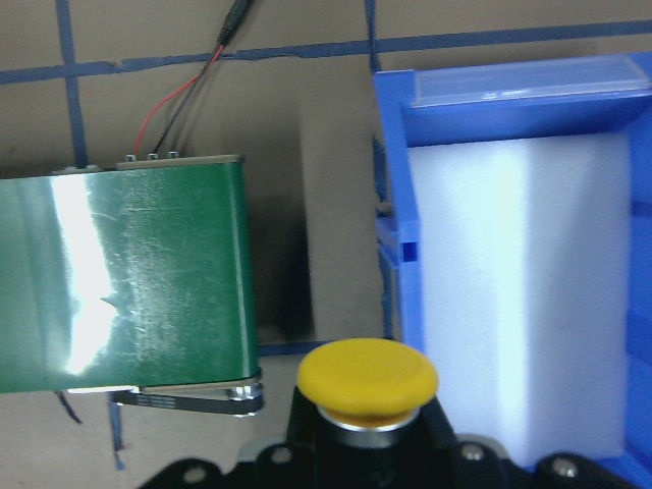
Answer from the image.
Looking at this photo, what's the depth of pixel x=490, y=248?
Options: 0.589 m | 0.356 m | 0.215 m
0.356 m
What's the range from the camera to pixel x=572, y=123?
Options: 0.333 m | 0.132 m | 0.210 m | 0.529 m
0.333 m
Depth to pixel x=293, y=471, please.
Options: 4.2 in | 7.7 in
4.2 in
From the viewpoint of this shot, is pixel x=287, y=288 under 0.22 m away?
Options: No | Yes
No
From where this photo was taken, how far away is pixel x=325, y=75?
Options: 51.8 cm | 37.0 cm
37.0 cm
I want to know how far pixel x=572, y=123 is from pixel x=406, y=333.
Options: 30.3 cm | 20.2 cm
20.2 cm
